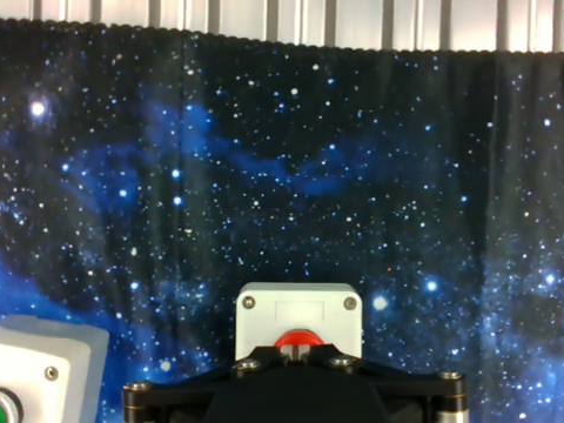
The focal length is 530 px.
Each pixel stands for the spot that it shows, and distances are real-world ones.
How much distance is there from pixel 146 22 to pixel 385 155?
0.226m

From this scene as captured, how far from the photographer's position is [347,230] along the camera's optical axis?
0.453 meters

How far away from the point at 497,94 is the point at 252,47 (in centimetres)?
21.2

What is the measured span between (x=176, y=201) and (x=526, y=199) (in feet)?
0.988

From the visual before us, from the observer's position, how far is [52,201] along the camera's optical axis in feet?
1.474

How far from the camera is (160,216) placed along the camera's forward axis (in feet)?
1.483

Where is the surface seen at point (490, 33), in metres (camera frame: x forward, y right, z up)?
(0.447, 0.176, 0.150)

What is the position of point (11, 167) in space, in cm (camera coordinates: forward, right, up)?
(44.6, -22.3, 3.6)

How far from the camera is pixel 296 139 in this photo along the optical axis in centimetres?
44.9

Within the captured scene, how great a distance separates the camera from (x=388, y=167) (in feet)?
1.475

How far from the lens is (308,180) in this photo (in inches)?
17.72

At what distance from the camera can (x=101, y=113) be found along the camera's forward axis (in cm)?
44.5

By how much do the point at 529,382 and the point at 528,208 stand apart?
0.151 m

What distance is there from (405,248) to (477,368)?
0.122 meters

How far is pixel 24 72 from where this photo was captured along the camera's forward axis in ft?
1.442

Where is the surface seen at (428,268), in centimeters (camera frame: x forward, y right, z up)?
(45.4, 12.6, -4.9)

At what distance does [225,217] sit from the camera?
454mm

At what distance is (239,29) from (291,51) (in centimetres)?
4.7
